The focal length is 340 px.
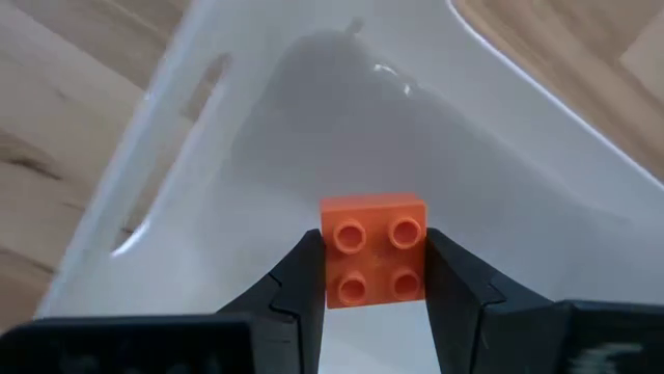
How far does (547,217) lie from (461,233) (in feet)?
0.150

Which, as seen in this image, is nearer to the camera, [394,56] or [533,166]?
[394,56]

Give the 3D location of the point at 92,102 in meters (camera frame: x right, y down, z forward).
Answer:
(-0.098, -0.035, 0.133)

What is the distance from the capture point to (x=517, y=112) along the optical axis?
0.501 ft

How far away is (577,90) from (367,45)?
100 mm

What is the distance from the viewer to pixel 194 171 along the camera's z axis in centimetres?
14.5

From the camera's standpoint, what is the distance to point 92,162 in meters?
0.139

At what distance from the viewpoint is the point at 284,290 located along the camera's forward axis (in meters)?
0.068

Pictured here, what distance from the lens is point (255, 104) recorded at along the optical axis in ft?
0.461

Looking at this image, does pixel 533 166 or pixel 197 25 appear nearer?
pixel 197 25

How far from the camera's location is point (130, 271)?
153 mm

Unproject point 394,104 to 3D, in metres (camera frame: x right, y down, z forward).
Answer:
(0.024, -0.036, 0.145)

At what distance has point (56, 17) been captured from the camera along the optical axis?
124 millimetres

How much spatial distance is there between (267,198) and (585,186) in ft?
0.513

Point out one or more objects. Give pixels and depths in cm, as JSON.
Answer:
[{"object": "white bin", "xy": [259, 135], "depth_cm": 14.4}, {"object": "small square orange block", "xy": [372, 263], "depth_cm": 9.8}]

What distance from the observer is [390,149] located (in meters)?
0.150

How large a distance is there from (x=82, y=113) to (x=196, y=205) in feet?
0.186
